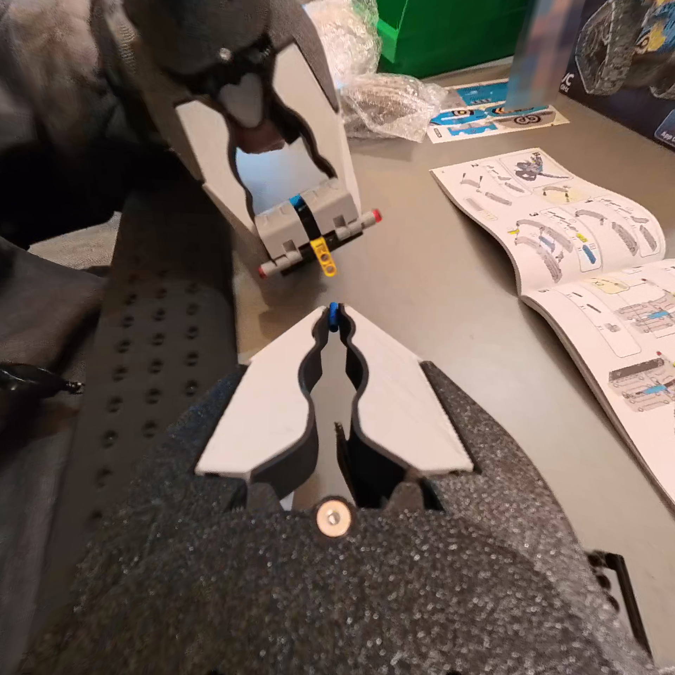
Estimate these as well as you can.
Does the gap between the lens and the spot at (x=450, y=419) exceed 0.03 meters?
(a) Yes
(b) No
(a)
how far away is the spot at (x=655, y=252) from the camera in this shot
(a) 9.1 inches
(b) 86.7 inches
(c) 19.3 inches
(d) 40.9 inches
(a)
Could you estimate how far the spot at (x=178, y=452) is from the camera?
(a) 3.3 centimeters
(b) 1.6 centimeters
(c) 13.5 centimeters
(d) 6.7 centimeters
(d)
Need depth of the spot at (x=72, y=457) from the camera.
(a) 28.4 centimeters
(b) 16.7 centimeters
(b)
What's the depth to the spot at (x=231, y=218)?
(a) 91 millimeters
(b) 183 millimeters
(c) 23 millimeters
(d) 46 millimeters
(b)
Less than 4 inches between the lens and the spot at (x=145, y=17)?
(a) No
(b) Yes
(a)
